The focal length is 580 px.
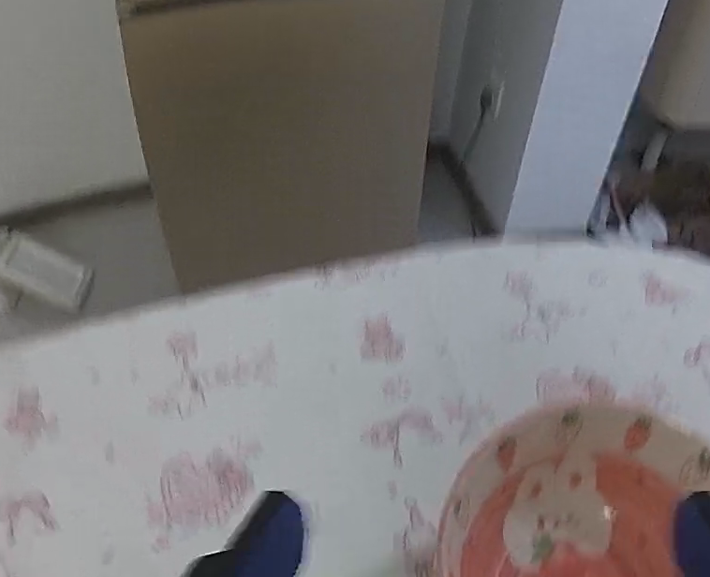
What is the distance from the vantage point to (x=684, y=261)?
35.7 centimetres

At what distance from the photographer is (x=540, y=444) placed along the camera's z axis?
19.8 centimetres

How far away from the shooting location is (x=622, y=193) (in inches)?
63.75

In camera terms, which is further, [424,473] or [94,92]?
[94,92]

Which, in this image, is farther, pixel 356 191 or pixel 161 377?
pixel 356 191

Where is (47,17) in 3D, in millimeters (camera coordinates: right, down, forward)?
(-786, -657, 1146)

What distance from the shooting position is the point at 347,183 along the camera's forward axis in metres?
1.070

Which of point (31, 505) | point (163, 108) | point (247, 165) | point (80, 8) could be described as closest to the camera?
point (31, 505)

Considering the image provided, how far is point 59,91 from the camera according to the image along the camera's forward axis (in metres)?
1.297

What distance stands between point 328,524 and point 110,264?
132.9 centimetres

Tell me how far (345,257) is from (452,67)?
67.1 cm

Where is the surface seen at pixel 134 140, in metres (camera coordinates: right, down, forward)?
(-0.616, -0.405, 1.459)

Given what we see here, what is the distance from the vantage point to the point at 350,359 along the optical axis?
30.1cm

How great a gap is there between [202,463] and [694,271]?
1.103 feet

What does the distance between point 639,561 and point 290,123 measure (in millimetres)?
885

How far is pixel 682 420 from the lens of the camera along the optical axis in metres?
0.268

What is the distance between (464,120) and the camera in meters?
1.501

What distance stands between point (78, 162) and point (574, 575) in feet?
5.267

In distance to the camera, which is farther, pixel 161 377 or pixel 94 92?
pixel 94 92

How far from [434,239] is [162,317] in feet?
3.910

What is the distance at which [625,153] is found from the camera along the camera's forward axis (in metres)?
1.781

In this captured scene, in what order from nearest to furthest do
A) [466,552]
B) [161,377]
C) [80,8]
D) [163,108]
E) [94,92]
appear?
1. [466,552]
2. [161,377]
3. [163,108]
4. [80,8]
5. [94,92]

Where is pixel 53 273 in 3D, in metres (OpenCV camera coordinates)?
(-0.752, -0.053, 1.284)
